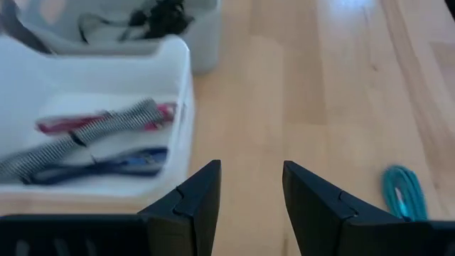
You point straight at the white bin at (47, 16) after moving 219mm to the left and 89mm up.
Along the tool axis, the white bin at (47, 16) sits beyond the tool tip by 192mm.
